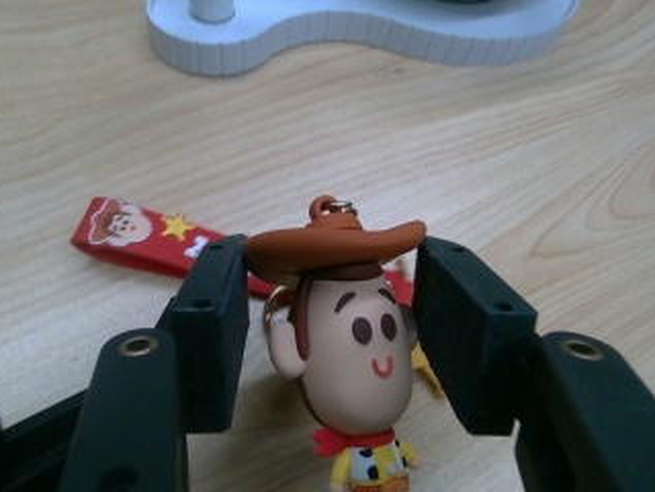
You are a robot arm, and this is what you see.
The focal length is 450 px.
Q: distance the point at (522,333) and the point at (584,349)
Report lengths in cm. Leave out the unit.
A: 0.8
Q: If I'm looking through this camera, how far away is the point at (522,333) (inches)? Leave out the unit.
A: 2.9
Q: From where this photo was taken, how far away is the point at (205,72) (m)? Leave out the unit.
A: 0.191
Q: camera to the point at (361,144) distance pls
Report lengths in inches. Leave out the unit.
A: 7.4
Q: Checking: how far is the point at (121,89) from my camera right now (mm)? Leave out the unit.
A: 180
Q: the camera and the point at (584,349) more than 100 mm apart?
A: No
